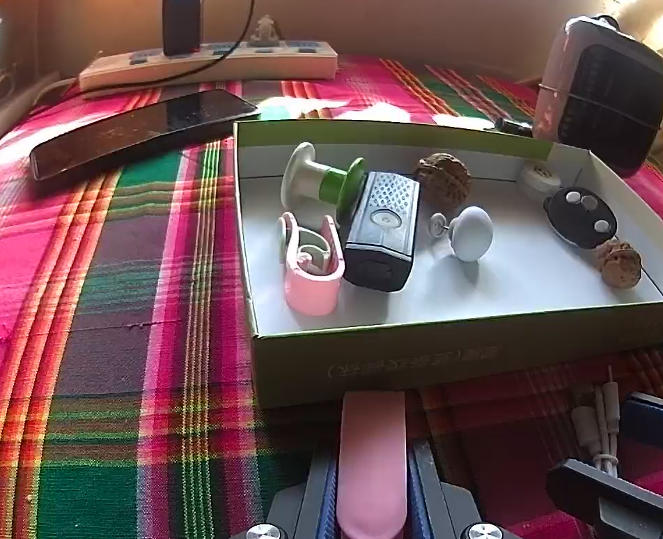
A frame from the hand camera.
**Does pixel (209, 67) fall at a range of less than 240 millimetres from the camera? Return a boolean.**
false

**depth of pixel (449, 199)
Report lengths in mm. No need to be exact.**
Depth: 217 millimetres.

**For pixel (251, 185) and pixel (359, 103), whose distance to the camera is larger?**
Pixel (359, 103) is further.

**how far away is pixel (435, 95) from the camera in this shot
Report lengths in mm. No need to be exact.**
The camera is 411 millimetres from pixel (435, 95).

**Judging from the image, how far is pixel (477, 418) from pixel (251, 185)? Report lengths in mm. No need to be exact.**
I get 164 millimetres.

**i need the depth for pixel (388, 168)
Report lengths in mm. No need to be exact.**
247 millimetres.

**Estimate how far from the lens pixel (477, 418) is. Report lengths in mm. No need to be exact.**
137 millimetres from the camera.

